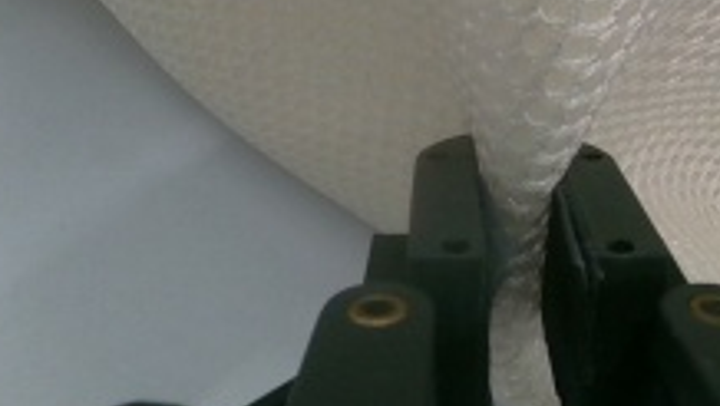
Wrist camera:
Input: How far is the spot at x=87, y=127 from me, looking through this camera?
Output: About 15.7 centimeters.
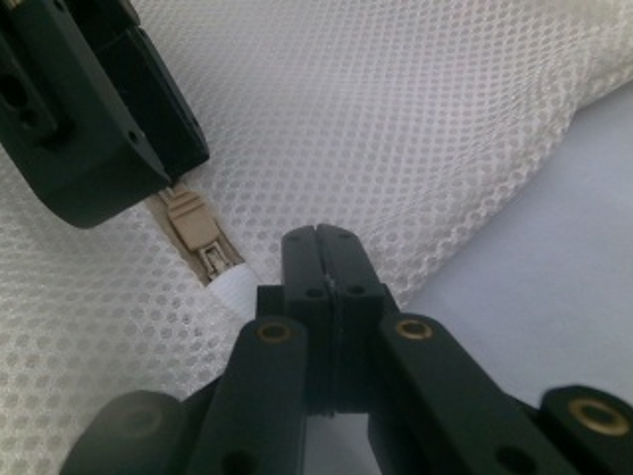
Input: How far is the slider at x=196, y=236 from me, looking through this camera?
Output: About 10.8 centimeters.
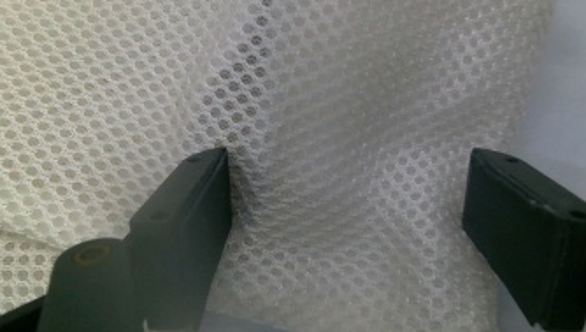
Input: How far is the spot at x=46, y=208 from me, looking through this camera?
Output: About 9.9 centimeters.
